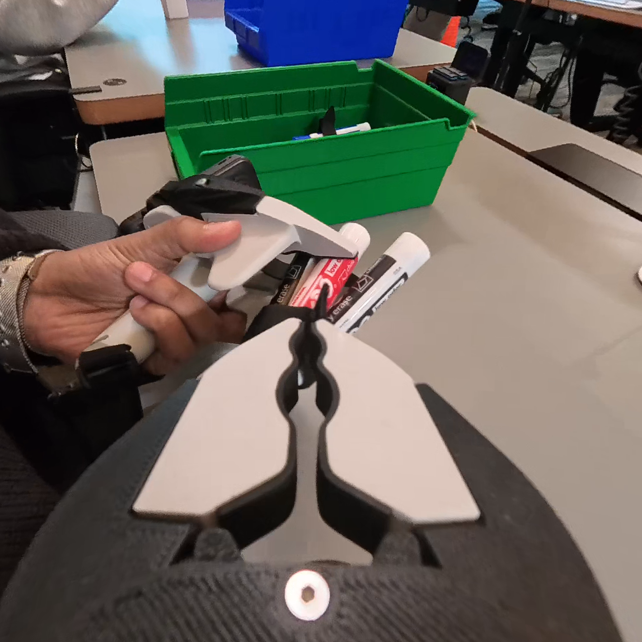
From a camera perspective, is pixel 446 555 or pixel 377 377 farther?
pixel 377 377

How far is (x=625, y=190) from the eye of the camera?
0.511m

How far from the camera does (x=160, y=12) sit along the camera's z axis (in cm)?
96.9

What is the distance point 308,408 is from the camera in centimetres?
26.3

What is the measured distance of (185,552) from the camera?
5.6 centimetres

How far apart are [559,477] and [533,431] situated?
3.3cm

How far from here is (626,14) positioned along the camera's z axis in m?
1.404

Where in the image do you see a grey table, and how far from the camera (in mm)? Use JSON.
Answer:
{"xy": [532, 333], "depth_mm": 325}

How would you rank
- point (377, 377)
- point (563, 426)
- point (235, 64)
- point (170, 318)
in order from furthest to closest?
point (235, 64) → point (563, 426) → point (170, 318) → point (377, 377)

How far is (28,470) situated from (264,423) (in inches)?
7.96

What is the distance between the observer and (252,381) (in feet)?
0.311

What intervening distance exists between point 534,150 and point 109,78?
683 millimetres

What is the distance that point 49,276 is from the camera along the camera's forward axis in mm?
195

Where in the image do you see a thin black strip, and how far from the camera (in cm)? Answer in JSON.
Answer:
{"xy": [320, 296], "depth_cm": 17.1}

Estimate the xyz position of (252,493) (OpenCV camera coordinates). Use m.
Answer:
(-0.013, 0.033, 0.066)

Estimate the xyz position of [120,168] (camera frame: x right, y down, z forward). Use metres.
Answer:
(-0.270, -0.201, 0.495)

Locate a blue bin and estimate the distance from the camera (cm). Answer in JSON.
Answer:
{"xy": [312, 17], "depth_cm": 65.4}

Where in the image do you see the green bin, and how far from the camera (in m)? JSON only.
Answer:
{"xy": [344, 188], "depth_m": 0.390}

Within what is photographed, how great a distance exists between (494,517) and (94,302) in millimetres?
214

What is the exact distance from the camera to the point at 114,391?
18.4cm

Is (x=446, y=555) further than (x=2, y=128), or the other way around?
(x=2, y=128)
